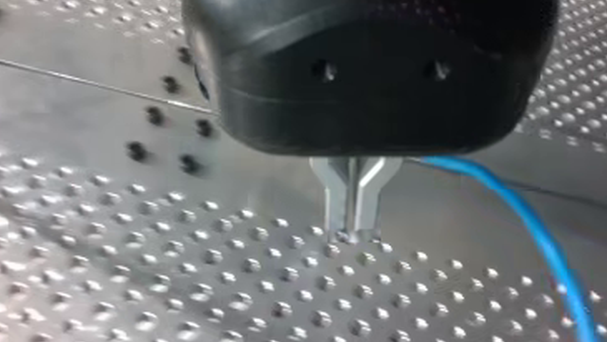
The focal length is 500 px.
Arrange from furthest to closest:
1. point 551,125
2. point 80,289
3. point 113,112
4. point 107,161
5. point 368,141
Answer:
point 551,125
point 113,112
point 107,161
point 80,289
point 368,141

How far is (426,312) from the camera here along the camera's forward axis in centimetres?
25.9

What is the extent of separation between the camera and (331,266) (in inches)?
10.55

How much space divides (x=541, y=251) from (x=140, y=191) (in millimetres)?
233

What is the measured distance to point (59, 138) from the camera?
0.295 meters

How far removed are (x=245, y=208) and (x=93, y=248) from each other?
80 mm

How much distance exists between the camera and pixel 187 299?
9.65 inches

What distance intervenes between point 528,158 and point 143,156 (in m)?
0.249

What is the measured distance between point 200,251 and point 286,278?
4.7cm

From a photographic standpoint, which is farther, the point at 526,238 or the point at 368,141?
the point at 526,238

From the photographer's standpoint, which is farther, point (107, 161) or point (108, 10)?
point (108, 10)

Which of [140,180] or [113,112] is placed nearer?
[140,180]

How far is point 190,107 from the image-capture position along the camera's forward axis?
12.81 inches

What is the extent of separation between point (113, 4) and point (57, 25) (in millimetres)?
44

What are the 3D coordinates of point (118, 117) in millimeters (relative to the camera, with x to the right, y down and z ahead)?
(-112, -33, 311)

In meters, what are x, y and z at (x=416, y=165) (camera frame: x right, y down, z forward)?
(0.072, -0.004, 0.322)

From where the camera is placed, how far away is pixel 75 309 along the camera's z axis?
234 mm

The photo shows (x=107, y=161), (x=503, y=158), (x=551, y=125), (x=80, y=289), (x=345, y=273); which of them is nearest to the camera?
(x=80, y=289)

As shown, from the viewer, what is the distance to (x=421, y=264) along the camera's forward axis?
0.906 feet

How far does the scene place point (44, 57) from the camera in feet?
1.095

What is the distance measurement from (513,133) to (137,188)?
0.253 meters

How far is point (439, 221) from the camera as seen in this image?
0.973 ft

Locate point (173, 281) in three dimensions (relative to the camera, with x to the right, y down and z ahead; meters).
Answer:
(-0.064, 0.055, 0.250)
